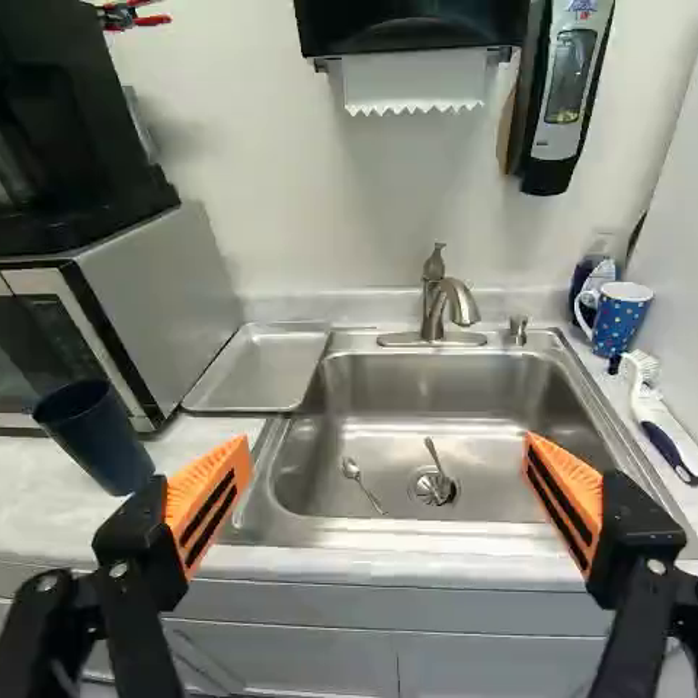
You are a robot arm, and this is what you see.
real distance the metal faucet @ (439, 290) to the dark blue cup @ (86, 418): 59.5 cm
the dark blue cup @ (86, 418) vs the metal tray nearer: the dark blue cup
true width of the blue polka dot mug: 13.1 cm
